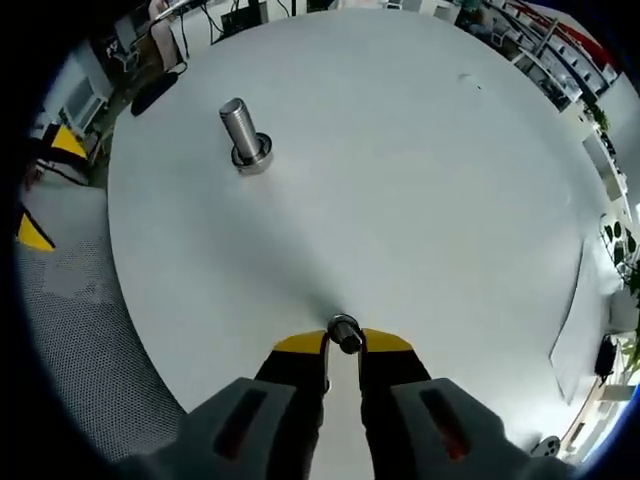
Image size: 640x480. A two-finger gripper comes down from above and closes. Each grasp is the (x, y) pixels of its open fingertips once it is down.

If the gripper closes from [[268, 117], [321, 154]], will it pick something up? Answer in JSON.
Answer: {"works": false, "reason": "slips"}

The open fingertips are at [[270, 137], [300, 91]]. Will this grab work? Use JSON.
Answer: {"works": false, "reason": "slips"}

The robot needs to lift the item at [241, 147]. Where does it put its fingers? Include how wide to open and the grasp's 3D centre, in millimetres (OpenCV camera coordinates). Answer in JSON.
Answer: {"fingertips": [[222, 165], [262, 108]], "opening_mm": 61, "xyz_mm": [-69, -79, 135]}

